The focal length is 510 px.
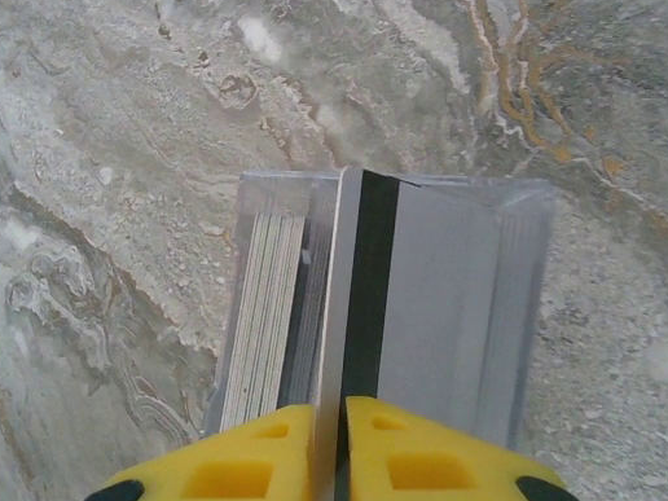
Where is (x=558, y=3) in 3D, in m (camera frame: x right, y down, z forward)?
(0.076, -0.084, 0.169)

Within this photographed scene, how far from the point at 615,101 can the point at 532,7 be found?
0.146 ft

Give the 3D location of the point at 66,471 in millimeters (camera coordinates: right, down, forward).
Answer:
(-143, 118, 269)

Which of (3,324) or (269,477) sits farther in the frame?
(3,324)

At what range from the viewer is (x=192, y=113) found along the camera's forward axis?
9.61 inches

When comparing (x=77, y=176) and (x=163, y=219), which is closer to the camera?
(x=163, y=219)

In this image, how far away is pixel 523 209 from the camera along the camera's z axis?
17.0 cm

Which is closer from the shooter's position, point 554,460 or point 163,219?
point 554,460

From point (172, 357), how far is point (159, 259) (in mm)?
48

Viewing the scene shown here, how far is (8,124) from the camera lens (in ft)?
1.043

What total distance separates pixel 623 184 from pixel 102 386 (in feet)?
0.823

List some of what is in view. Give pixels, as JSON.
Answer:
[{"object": "credit cards", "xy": [264, 312]}, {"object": "clear plastic box", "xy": [465, 298]}]

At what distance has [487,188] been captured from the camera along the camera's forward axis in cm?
17.7

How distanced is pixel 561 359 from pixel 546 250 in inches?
1.38

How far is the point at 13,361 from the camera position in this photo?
298 millimetres

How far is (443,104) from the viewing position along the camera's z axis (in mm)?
186

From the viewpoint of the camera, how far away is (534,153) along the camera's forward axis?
0.559 ft

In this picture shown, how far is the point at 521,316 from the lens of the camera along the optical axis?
0.551ft
